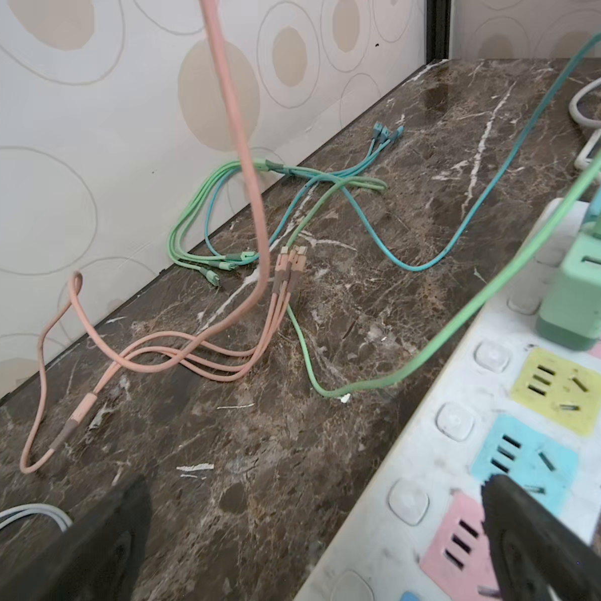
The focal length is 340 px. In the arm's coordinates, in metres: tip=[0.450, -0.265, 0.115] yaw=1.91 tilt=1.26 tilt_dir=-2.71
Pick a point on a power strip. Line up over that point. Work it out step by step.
Power strip: pixel (373, 564)
Spot straight below the gripper: (355, 548)
Offset right in the image ≈ 0.007 m
Offset up in the image ≈ -0.005 m
Image right, in the arm's axes = (cos(yaw), sin(yaw)) = (cos(1.91), sin(1.91)) = (-0.333, 0.943)
Image up, in the arm's axes = (-sin(yaw), cos(yaw)) = (-0.943, -0.333)
Move = offset right * image right + offset up * image up = 0.007 * (-0.333, 0.943) + (-0.005) * (-0.943, -0.333) = (0.002, 0.008) m
Target = tip + move = (0.450, -0.265) + (0.002, 0.008) = (0.452, -0.257) m
Length of the move = sqrt(0.002^2 + 0.008^2) = 0.008 m
Lined up already (within 0.02 m)? 0.008 < 0.02, so yes
